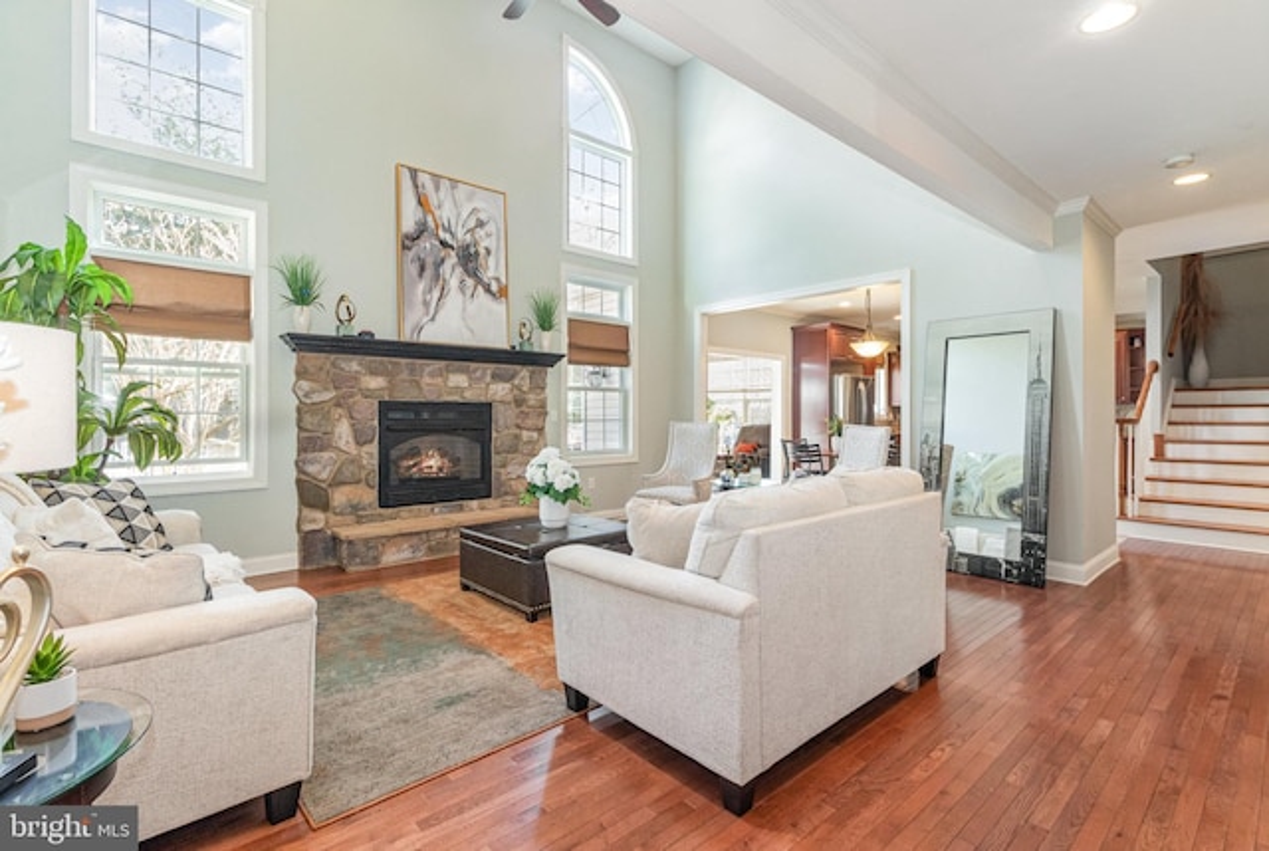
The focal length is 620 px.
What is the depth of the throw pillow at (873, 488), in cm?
252.1
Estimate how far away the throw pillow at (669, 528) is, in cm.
220.7
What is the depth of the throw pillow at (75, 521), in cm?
197.3
